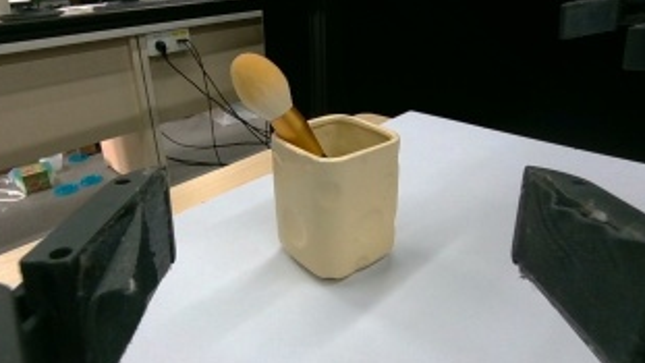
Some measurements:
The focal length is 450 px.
Tell me how far into the scene the cup @ (337,187) sits, measured from the camera.
Answer:
12.7 inches
Please work out how wide the cup @ (337,187) is.
Answer:
3.9 inches
Estimate the physical length of the cup @ (337,187) from the picture.
Answer:
5.5 inches
